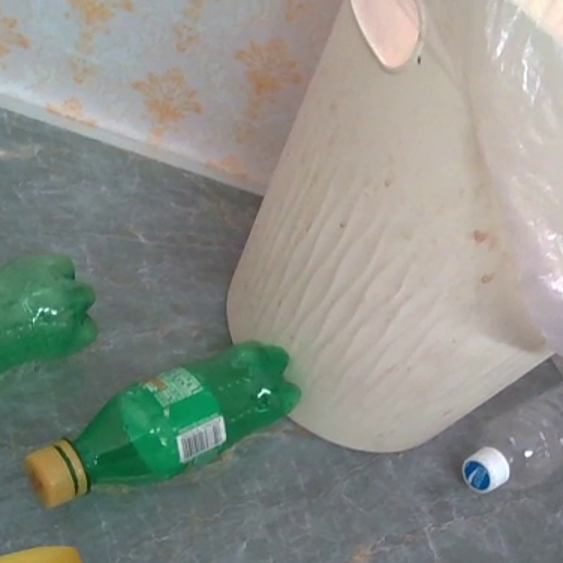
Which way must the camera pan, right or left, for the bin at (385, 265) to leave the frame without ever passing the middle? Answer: left
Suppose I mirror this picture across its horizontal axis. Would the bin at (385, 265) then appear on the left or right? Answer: right
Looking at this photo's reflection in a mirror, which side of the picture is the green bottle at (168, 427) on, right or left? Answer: right
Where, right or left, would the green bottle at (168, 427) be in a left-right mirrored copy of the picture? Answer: right
